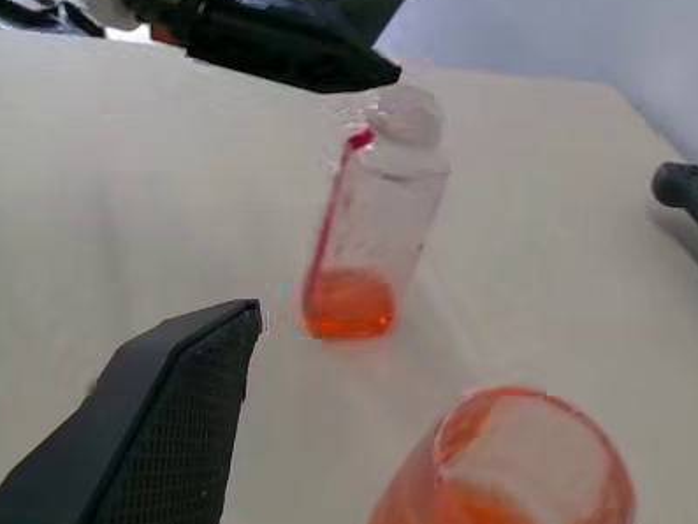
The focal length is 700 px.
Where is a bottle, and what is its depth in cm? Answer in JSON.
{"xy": [389, 183], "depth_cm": 35.1}
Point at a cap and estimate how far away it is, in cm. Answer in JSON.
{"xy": [405, 115], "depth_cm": 34.5}
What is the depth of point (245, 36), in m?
0.250
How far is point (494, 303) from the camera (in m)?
0.493
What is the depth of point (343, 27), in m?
0.260
